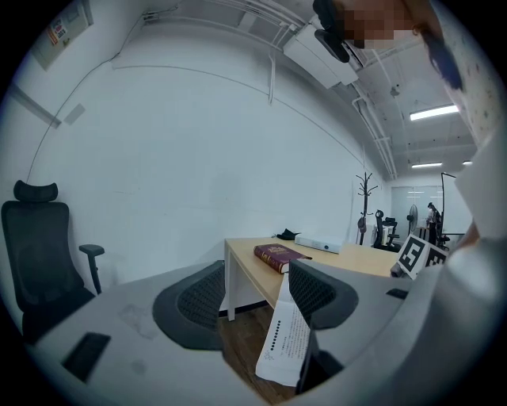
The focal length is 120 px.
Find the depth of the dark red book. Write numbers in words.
Forty-nine centimetres.
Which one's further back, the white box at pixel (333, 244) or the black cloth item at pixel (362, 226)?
The black cloth item.
